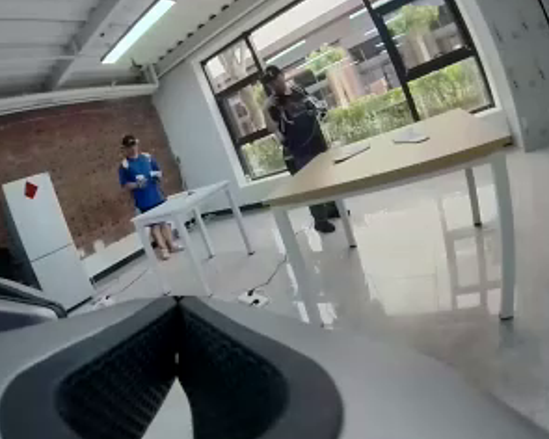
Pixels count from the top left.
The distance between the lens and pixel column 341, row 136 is 375cm.
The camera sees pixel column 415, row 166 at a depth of 98cm.
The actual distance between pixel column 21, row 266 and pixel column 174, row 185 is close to 272cm.
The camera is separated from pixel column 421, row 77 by 302cm.
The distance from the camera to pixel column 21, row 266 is 216cm.
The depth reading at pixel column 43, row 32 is 168cm.
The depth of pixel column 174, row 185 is 446cm.
